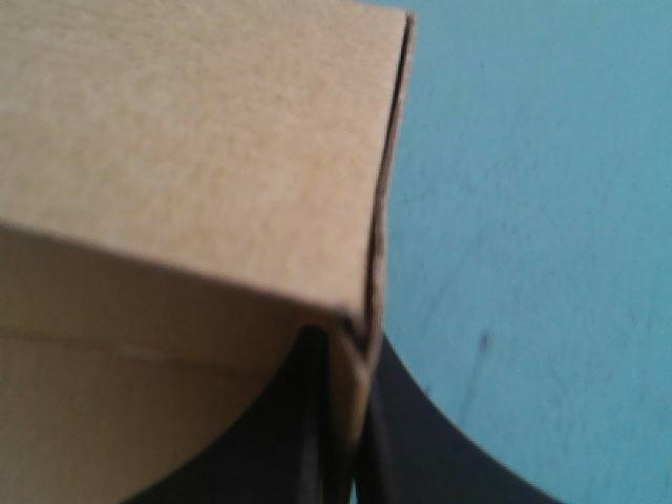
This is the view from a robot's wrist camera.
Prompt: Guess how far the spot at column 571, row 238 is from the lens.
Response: 26.6 cm.

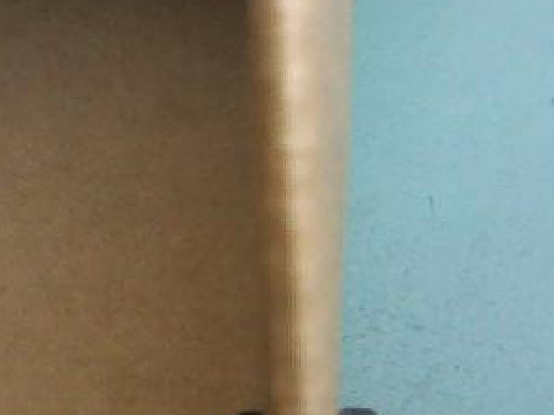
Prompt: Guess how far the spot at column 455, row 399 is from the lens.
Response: 43.0 cm.

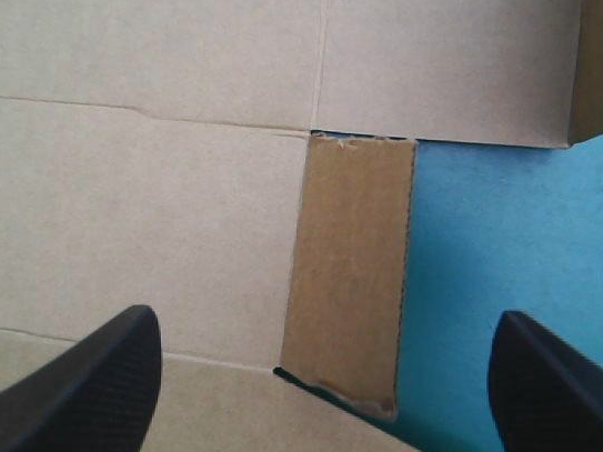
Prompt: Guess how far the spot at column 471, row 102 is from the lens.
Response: 22.2 cm.

